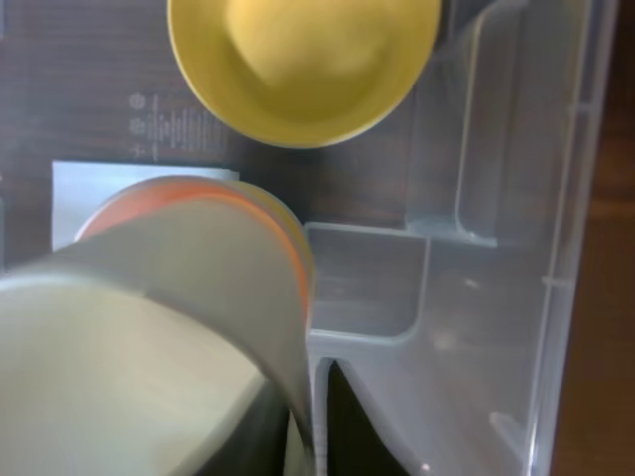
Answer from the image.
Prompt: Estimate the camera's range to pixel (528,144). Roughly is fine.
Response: About 25 cm.

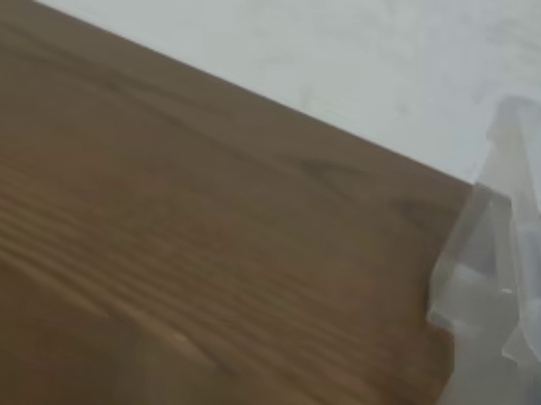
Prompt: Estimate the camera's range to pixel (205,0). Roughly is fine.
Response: About 61 cm.

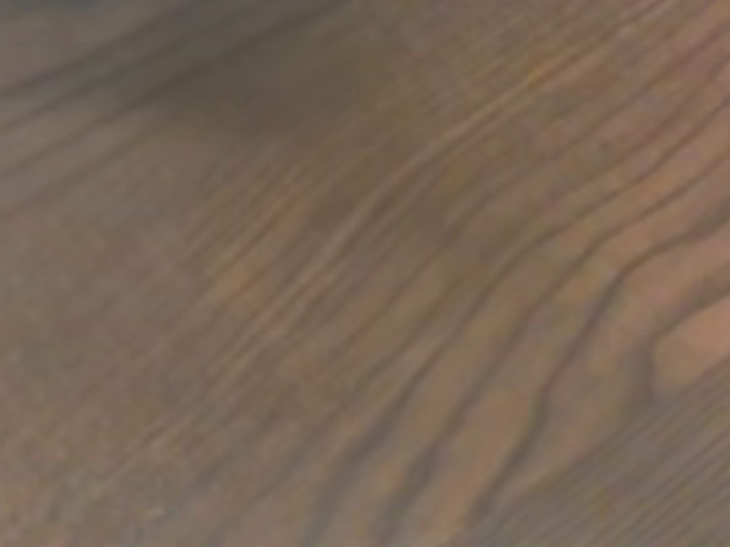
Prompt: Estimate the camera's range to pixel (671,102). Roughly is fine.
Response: About 36 cm.

